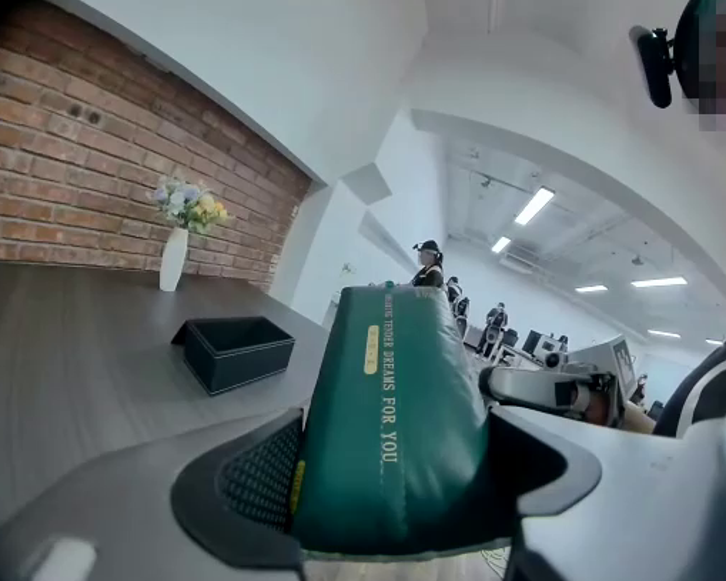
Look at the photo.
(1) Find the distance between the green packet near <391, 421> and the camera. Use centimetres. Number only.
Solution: 7.4
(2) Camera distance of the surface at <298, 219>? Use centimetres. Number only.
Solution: 123.0
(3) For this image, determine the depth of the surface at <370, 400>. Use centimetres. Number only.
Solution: 8.3
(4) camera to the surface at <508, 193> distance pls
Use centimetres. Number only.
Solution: 283.5
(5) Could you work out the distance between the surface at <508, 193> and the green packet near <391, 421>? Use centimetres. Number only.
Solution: 392.8
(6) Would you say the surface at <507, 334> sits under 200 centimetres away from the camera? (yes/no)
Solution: no
